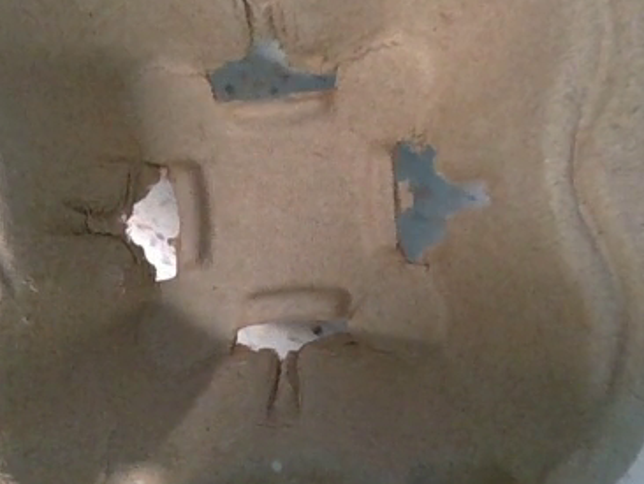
[request] How far into the scene is the carrier at pixel (282,180), counting from the camera, in centimeters?
[reply] Measured from the camera, the carrier at pixel (282,180) is 12.7 centimeters away.
[request] Work out which of pixel (509,162) and pixel (161,317) is closer to the camera.
[reply] Of pixel (509,162) and pixel (161,317), the camera is closer to pixel (509,162).
[request] distance camera pixel (616,7)
Give it in centimeters.
[reply] Pixel (616,7) sits 8.6 centimeters from the camera.
